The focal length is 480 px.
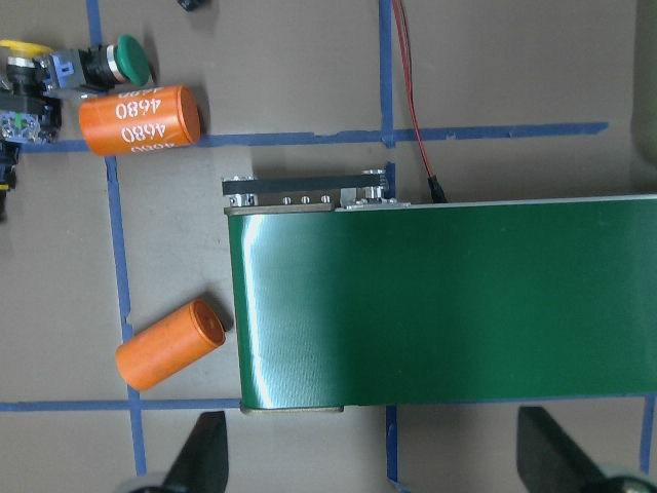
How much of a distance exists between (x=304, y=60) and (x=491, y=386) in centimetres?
30.1

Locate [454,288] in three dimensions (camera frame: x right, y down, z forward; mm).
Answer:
(91, 29, 354)

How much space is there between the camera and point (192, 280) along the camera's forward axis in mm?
427

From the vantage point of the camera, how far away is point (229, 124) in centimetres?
40.4

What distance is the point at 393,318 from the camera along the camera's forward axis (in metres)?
0.358

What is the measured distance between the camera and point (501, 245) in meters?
0.349

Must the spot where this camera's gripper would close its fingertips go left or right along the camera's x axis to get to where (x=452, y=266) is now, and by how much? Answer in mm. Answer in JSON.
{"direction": "right", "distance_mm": 77}

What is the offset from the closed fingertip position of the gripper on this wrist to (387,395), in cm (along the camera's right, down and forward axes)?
(3.1, 5.6, 20.6)

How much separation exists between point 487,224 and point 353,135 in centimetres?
13.6

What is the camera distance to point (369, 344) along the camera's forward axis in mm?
361

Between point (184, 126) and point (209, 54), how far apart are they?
0.249 feet

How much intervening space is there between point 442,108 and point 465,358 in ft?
0.673

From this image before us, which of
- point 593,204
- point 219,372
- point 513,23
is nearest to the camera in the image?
point 593,204

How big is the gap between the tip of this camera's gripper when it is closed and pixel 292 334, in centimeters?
20.4

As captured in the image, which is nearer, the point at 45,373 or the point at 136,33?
the point at 136,33

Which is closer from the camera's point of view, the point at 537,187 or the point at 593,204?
the point at 593,204

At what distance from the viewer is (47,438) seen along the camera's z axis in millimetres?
453

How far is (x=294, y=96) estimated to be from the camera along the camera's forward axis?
1.309ft

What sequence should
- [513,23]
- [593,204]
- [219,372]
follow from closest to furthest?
[593,204]
[513,23]
[219,372]

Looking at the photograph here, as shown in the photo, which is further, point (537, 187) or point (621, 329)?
point (537, 187)

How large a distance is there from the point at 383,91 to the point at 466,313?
0.193 m

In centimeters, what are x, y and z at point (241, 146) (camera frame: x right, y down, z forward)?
(-7.6, -8.7, 40.7)

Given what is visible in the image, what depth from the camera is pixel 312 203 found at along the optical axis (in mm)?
344

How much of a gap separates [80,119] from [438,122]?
28.5cm

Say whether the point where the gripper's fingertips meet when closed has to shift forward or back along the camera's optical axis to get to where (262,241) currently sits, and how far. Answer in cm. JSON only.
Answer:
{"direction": "forward", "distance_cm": 18.8}

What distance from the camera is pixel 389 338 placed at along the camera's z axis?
36.0 centimetres

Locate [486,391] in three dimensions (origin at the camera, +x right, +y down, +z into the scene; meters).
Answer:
(0.119, 0.111, 0.367)
